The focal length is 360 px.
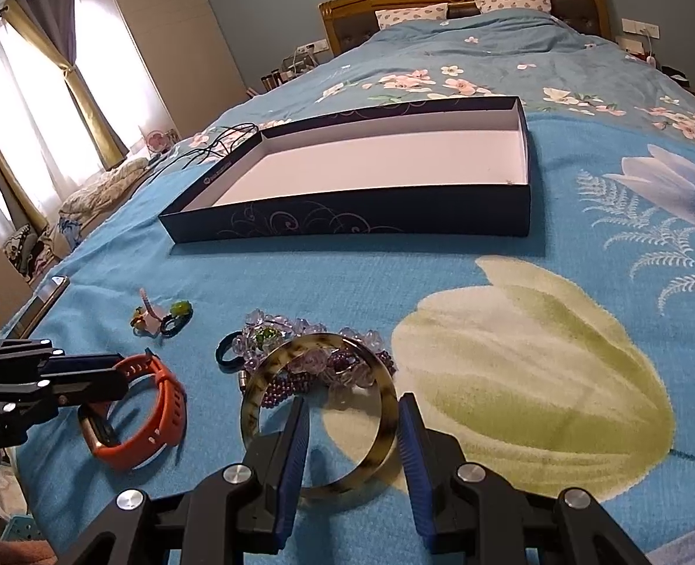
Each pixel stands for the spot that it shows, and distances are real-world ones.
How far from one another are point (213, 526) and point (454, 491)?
0.172 ft

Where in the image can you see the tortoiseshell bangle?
(388, 417)

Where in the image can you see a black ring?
[228, 354]

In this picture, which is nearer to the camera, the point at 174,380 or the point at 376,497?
the point at 376,497

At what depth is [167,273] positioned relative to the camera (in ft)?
0.88

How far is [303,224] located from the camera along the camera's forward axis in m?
0.23

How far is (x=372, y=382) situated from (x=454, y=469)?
0.194 feet

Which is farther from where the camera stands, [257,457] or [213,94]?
[213,94]

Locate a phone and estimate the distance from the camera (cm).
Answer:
(41,303), 33.1 cm

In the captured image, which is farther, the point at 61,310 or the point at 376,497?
the point at 61,310

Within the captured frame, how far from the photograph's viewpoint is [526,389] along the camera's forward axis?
115 mm

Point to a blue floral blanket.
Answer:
[552,324]

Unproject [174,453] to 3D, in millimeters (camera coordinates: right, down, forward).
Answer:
(-81, 77, 138)

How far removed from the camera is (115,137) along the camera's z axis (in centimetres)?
200.2

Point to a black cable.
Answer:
(213, 146)

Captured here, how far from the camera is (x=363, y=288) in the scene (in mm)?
183

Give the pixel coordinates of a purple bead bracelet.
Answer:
[307, 365]

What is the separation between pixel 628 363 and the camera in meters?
0.10

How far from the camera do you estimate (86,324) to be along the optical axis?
0.26m

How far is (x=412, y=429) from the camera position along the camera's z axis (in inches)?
3.68

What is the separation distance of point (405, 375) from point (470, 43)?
161.3 cm

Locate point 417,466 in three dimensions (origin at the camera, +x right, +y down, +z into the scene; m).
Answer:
(0.018, 0.046, 0.081)

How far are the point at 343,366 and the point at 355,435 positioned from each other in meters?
0.03
